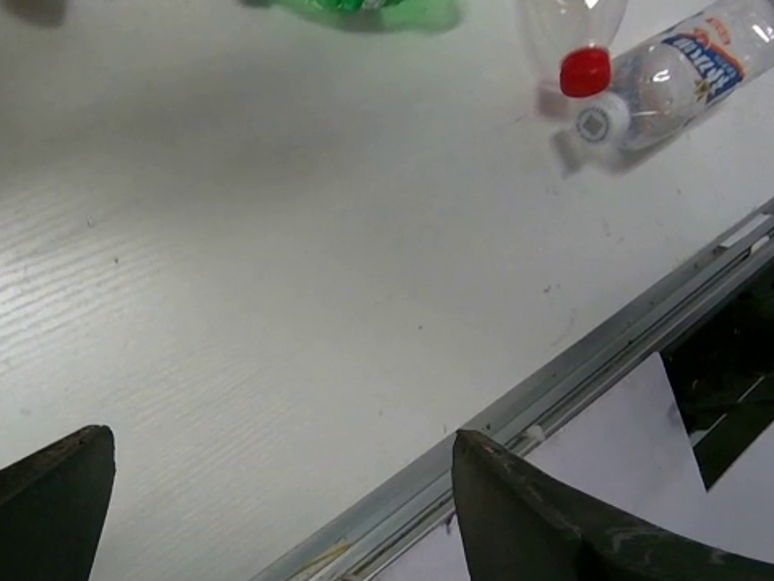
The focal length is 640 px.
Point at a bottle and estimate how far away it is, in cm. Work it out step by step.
Location: (692, 65)
Opposite edges: (654, 37), (700, 114)
Size in pixels = sqrt((700 - 654)**2 + (114 - 37)**2) = 90 px
Physical size ~ 6.0 cm
Distance from the camera = focal length * physical size / size in pixels = 640 * 6.0 / 90 = 42.7 cm
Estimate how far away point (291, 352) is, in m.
0.357
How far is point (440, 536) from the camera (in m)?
0.384
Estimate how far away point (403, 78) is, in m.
0.403
